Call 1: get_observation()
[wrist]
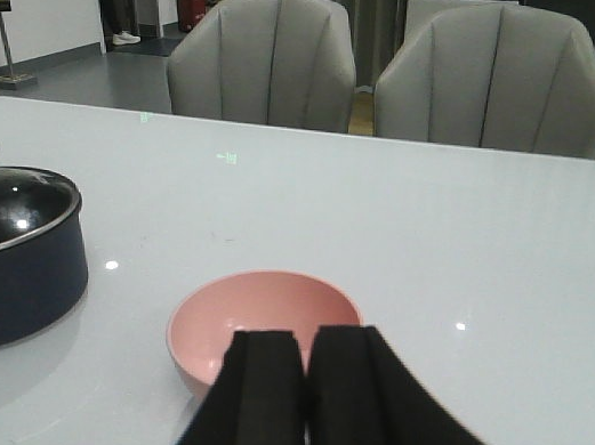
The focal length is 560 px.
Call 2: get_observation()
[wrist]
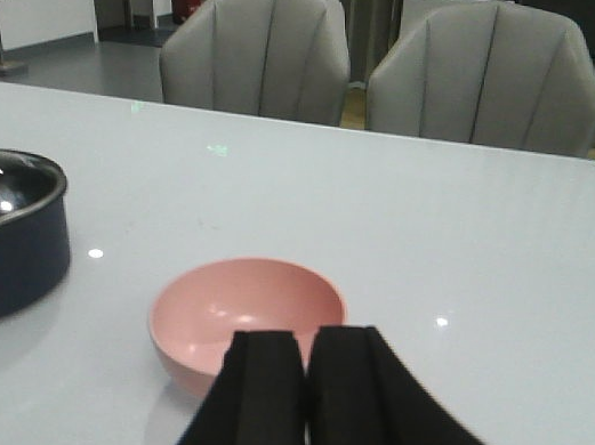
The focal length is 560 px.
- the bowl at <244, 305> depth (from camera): 43.4 cm
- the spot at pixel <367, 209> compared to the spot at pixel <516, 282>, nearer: the spot at pixel <516, 282>
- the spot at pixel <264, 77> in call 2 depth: 143.7 cm
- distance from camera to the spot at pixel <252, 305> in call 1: 43.9 cm
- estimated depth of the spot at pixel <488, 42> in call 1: 125.4 cm
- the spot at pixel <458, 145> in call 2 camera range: 89.2 cm
